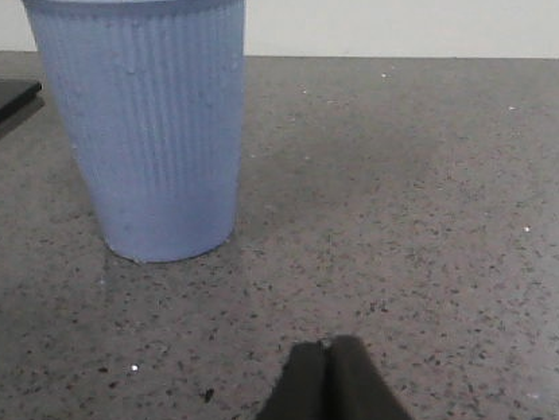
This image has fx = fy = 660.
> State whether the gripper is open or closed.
The gripper looks closed, with its dark fingertips together at the bottom edge.
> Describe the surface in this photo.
It is a smooth, brownish-grey speckled stone-like countertop.
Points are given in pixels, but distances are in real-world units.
> dist the spot at pixel (236, 353) to the spot at pixel (41, 189)?
about 169 mm
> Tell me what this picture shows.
A blue ribbed cup stands on a speckled countertop, with part of a dark object at the left edge and dark gripper fingertips at the bottom.
> what is distance between the light blue ribbed cup at (143, 102) and the spot at pixel (496, 374)
about 150 mm
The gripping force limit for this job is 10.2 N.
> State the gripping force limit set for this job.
10.2 N
> The spot at pixel (474, 24) nearer to the lens than the light blue ribbed cup at (143, 102)? Yes or no?
no
